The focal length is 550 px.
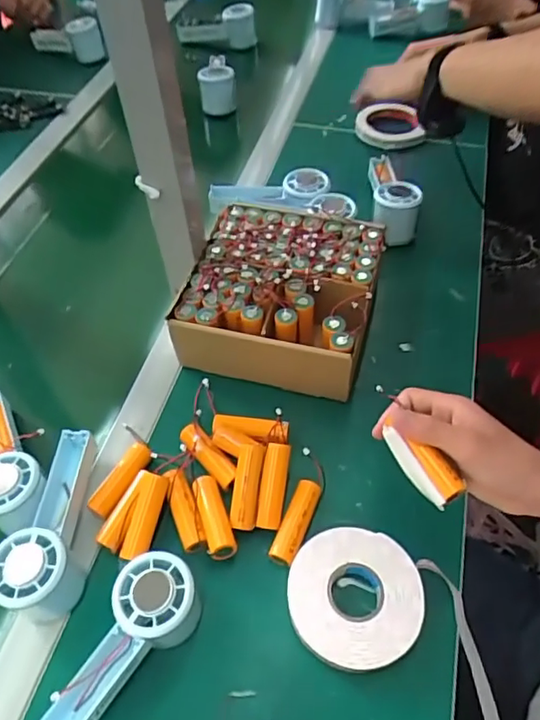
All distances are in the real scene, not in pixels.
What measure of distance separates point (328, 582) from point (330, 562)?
0.049 feet

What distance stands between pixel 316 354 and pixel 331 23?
1.115 metres

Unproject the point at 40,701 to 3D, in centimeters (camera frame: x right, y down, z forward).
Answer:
(-17.4, 25.9, 40.9)

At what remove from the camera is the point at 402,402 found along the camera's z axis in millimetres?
424

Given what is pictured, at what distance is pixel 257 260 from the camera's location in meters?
0.567

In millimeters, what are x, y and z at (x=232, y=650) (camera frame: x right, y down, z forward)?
(-29, 221, 413)

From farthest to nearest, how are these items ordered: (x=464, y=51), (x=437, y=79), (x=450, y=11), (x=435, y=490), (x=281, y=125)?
(x=281, y=125) → (x=450, y=11) → (x=437, y=79) → (x=464, y=51) → (x=435, y=490)

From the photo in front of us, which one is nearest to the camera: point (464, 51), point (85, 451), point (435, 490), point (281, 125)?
point (435, 490)

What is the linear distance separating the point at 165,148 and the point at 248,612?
379 millimetres

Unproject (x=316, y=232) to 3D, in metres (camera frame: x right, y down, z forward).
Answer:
(0.050, -0.139, 0.597)

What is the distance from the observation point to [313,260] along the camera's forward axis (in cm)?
56.9

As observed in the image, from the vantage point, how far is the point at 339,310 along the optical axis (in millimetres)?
527

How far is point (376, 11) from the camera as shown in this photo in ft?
3.815

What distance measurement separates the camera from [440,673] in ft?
1.325

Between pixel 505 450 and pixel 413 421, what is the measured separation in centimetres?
6.3

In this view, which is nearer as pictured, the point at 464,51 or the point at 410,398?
the point at 410,398

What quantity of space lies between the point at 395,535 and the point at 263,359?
196 mm

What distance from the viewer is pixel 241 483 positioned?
46.5cm

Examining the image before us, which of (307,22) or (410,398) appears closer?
(410,398)

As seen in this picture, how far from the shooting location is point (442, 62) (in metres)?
0.603

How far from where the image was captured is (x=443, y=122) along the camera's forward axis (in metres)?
0.607

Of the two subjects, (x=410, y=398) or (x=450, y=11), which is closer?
(x=410, y=398)

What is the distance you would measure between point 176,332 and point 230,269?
90mm
